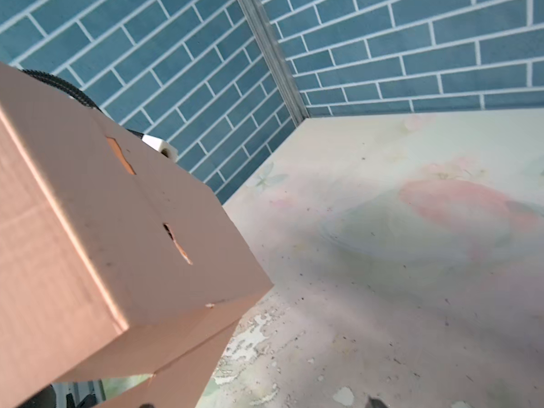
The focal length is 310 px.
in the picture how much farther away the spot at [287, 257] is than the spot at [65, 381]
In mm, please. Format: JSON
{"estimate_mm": 428}
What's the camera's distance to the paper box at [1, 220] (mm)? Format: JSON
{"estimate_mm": 74}
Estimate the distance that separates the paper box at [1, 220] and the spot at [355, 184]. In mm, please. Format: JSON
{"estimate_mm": 517}
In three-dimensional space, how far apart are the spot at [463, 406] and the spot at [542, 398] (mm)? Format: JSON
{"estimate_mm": 55}
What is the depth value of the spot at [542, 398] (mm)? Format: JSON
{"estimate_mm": 237}
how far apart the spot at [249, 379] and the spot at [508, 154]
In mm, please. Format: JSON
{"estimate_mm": 437}
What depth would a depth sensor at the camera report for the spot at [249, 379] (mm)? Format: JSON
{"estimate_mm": 364}
